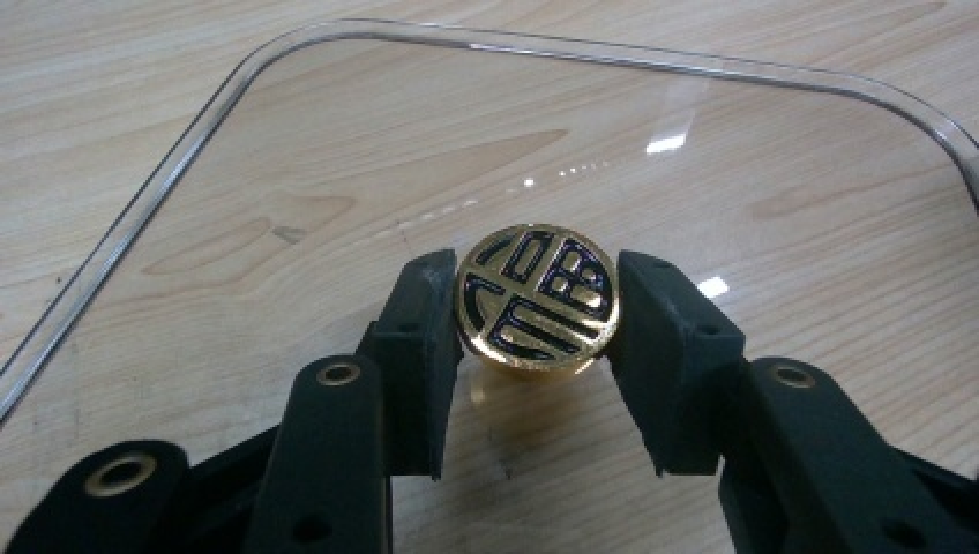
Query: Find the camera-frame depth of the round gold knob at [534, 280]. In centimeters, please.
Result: 8.8cm.
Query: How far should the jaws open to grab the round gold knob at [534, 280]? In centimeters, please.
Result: 2.8cm.
